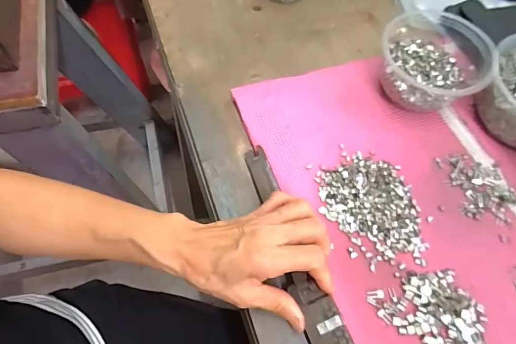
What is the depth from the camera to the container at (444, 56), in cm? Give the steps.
Opposite edges: (381, 62), (494, 62)
Actual span across the view ~ 12.7 cm
Span in pixels = 494 - 381 = 113 px
Focal length ~ 360 px
Distance from the camera = focal length * actual span / span in pixels = 360 * 12.7 / 113 = 40.5 cm
